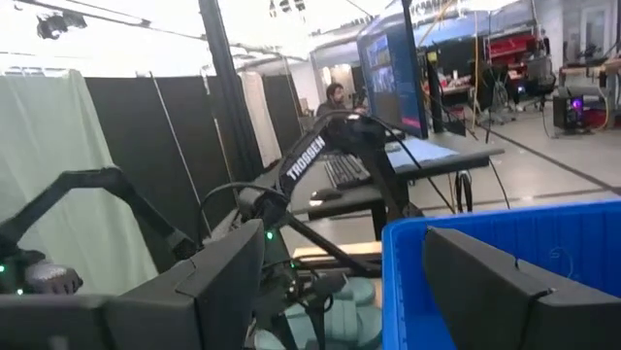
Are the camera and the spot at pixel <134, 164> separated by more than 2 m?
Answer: Yes.
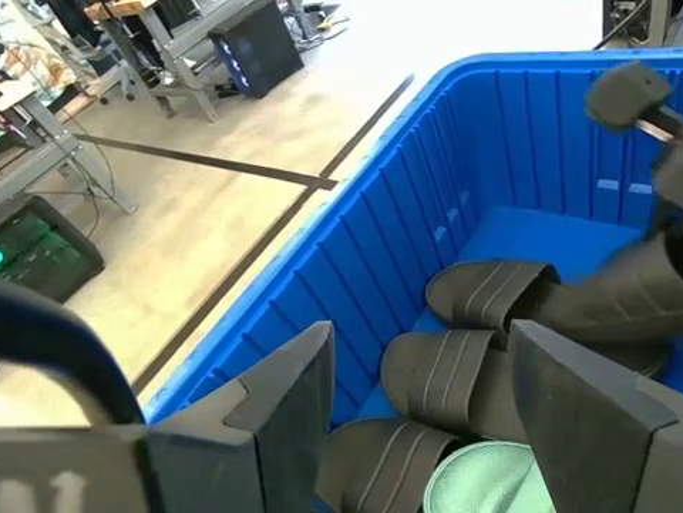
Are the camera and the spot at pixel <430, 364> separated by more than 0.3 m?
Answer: Yes.
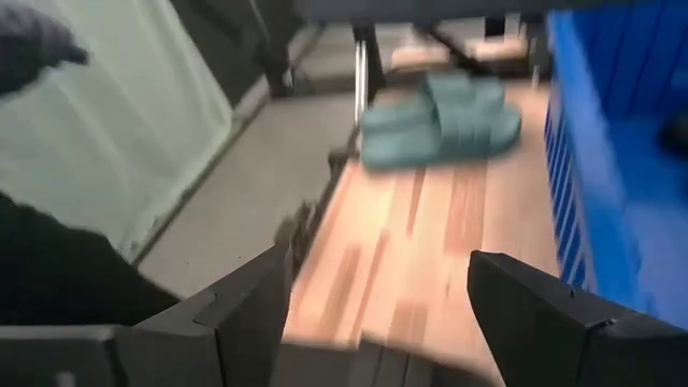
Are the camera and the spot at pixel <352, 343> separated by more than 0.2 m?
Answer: Yes.
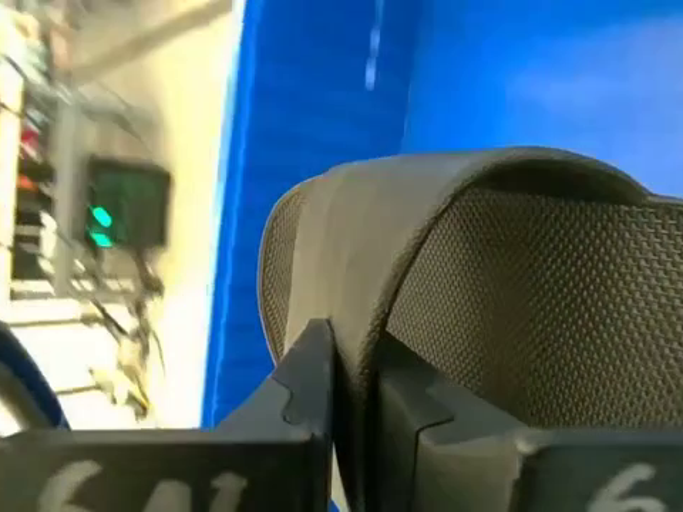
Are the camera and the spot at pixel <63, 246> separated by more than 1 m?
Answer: Yes.
